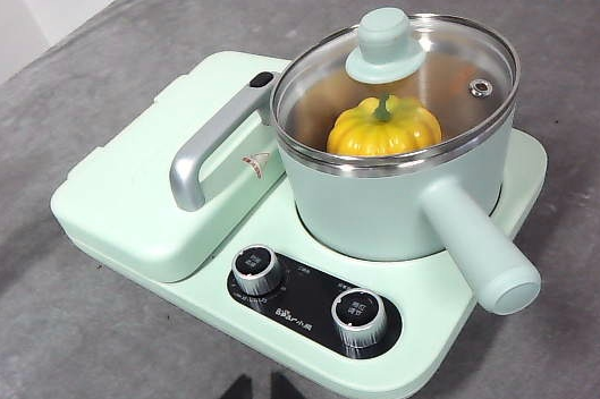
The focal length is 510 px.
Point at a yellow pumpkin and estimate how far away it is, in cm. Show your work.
Location: (387, 126)
Edges: (330, 132), (435, 117)
Size in pixels = sqrt((435 - 330)^2 + (132 - 117)^2) = 106 px
Real size ≈ 7.4 cm
Depth = focal length * real size / size in pixels = 510 * 7.4 / 106 = 35.6 cm
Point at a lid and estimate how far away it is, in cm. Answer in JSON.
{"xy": [465, 77], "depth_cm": 33.7}
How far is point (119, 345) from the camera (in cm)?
44.4
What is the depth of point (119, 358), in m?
0.43
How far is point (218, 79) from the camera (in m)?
0.50
